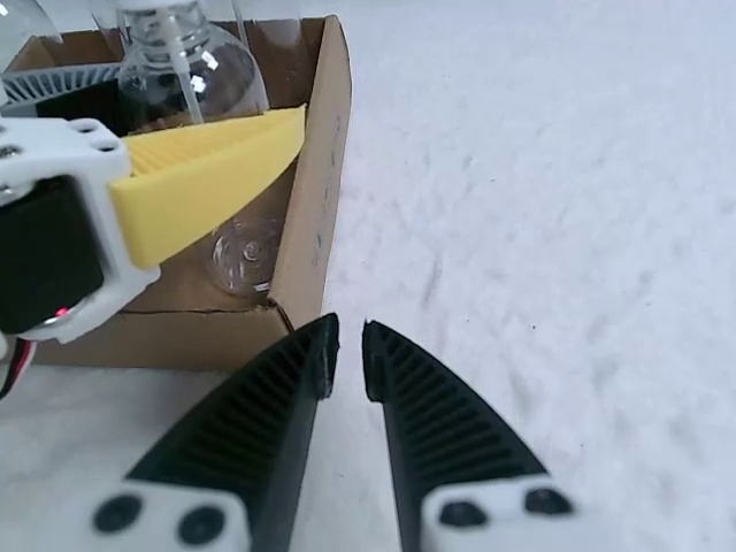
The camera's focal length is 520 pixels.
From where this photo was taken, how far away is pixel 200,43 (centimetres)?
Roughly 15.5 cm.

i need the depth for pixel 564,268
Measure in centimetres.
Roughly 21.7 cm from the viewpoint.

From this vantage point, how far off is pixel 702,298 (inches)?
The depth is 8.0 in.

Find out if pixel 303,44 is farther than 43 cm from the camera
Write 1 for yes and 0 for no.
0

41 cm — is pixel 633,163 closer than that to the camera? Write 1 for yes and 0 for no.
1

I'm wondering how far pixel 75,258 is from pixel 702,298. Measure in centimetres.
Looks like 21.2 cm.

